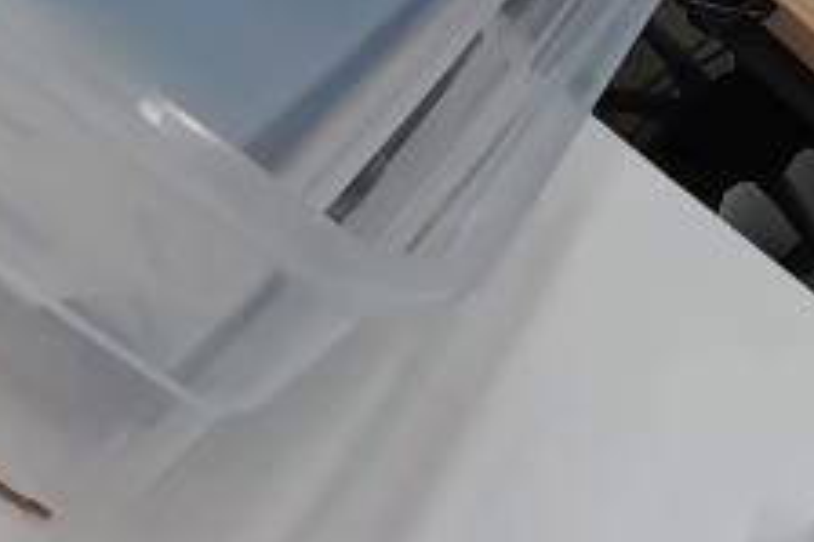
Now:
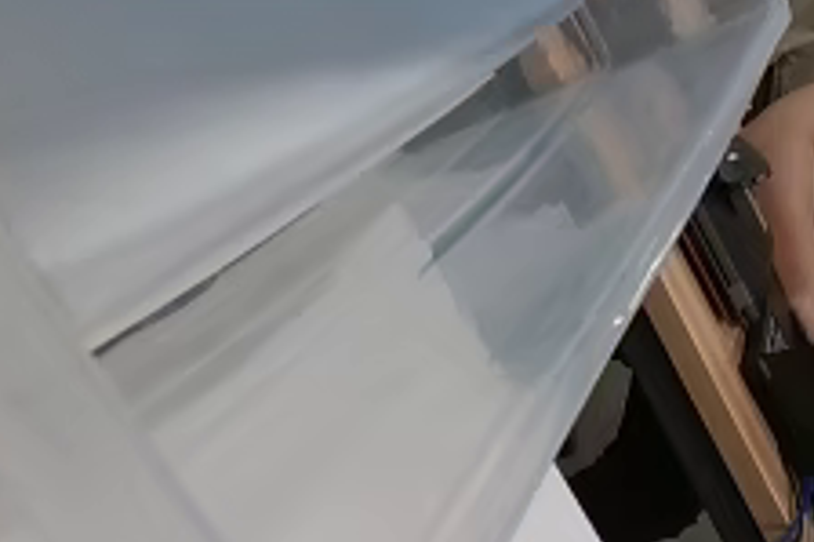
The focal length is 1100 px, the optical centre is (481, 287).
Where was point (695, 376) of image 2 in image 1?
out of view
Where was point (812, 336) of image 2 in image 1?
out of view
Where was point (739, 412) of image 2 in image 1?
out of view
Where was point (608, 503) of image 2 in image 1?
out of view
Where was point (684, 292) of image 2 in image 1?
out of view
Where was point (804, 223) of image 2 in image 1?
out of view
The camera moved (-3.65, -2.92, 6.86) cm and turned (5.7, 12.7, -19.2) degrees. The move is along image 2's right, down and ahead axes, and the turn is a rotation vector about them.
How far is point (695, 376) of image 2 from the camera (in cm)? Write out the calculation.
Same point in image 1: out of view, so can't triangulate
Estimated depth ≈ 106.5 cm
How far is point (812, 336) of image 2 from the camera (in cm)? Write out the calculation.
Same point in image 1: out of view, so can't triangulate
Estimated depth ≈ 133.9 cm
